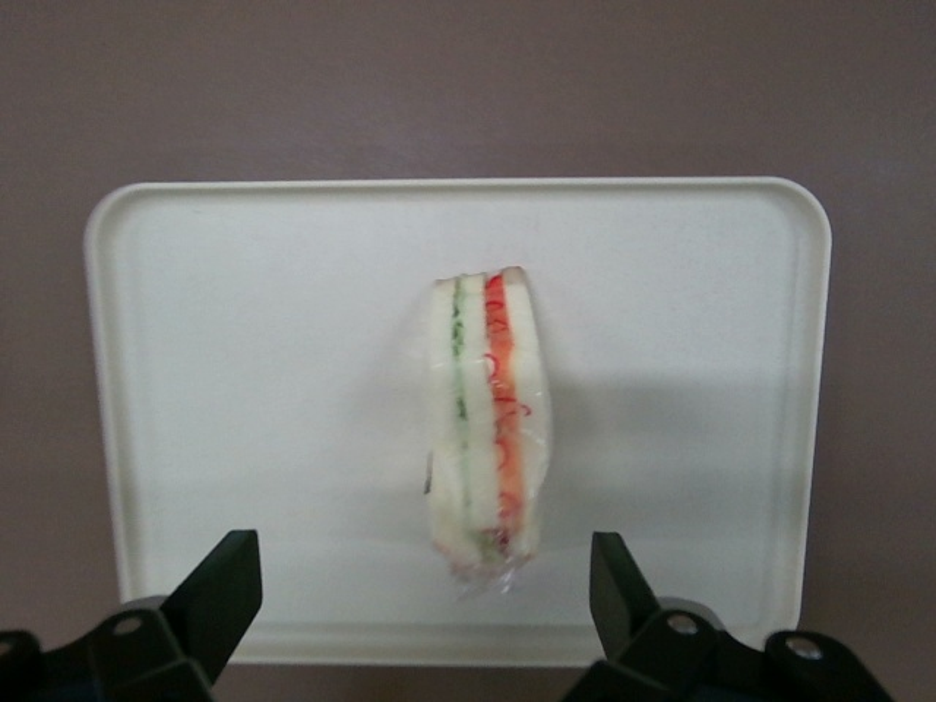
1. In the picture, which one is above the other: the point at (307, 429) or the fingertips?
The point at (307, 429).
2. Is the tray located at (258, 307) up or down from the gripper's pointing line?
Up.
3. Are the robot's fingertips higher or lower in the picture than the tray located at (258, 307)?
Lower.
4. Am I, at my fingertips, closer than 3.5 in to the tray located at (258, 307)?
No.
